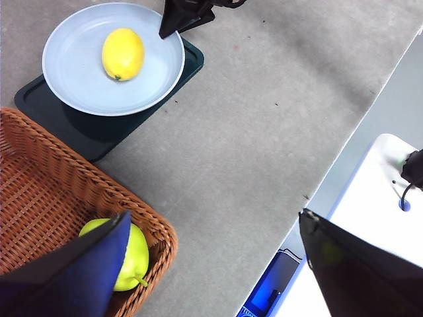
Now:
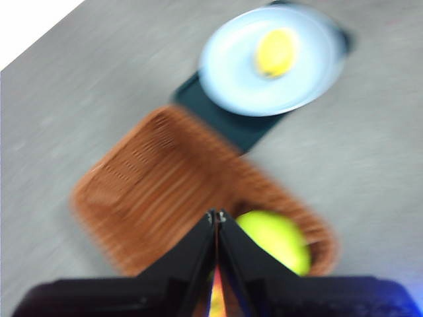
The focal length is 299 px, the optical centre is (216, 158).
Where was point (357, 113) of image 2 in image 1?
[204, 122]
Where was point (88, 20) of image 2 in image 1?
out of view
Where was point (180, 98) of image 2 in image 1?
[25, 99]
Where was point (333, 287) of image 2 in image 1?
on the gripper
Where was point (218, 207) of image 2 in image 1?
[64, 216]
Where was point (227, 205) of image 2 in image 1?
[74, 213]
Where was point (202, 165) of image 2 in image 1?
[48, 172]
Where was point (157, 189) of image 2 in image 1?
out of view
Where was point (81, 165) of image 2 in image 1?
out of view
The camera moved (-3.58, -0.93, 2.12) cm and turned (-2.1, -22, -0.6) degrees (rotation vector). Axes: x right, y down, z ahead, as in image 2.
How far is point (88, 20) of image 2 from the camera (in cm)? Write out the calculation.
Same point in image 1: out of view, so can't triangulate
Estimated depth ~ 62.7 cm
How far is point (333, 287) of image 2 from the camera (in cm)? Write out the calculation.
Same point in image 1: it moves with the camera, so can't triangulate
Estimated depth ~ 5.5 cm
